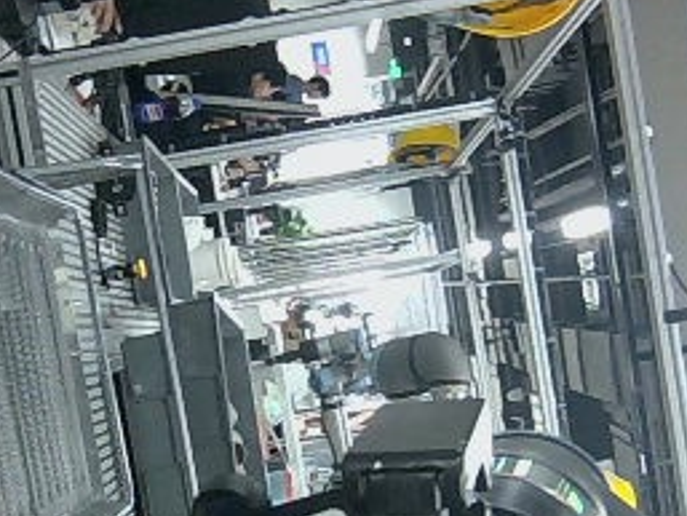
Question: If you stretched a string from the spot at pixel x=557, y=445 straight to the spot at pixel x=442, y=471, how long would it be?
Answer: 2.1 in

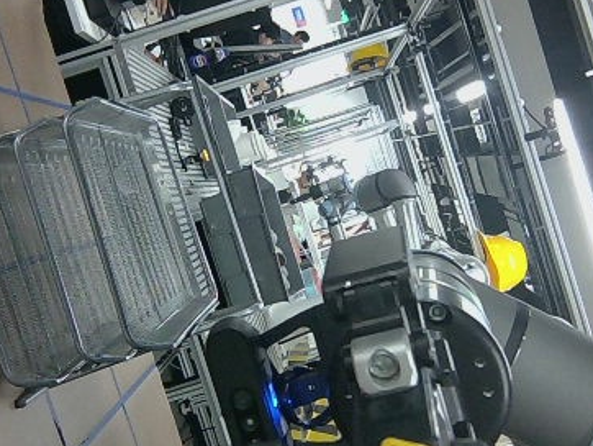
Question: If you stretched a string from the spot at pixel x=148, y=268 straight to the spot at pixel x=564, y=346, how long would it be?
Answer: 22.8 in

